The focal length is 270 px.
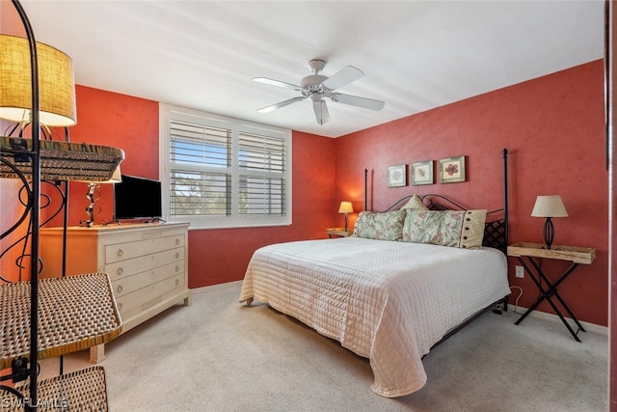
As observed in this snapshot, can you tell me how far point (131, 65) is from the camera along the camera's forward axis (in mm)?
2570

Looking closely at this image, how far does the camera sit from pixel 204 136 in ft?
12.7

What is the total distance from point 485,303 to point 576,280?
0.96m

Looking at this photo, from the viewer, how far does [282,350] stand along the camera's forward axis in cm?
222

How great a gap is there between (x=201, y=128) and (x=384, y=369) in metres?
3.58

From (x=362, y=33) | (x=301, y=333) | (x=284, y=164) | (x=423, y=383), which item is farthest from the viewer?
(x=284, y=164)

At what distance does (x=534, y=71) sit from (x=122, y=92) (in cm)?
444

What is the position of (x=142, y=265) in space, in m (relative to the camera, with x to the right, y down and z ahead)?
(-1.54, 0.56, 2.55)

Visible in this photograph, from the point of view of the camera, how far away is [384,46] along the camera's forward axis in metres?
2.28

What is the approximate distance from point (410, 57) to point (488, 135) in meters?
1.55

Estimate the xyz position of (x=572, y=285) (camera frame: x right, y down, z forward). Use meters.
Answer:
(2.56, 0.77, 2.67)

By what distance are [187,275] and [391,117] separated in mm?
3572

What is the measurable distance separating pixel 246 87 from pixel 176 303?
2568mm

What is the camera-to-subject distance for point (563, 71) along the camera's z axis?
2.71 metres

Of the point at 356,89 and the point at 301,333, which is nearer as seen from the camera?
the point at 301,333

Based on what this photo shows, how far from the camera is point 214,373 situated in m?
1.92

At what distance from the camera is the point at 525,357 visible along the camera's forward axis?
210 centimetres

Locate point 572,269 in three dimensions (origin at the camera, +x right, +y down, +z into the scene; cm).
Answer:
(235, 57, 245)

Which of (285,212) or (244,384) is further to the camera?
(285,212)

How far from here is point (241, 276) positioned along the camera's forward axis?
4160mm

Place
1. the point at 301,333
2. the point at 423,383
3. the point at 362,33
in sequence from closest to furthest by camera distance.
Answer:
the point at 423,383 < the point at 362,33 < the point at 301,333

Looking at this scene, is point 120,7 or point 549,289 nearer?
point 120,7

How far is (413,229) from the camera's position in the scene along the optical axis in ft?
11.3
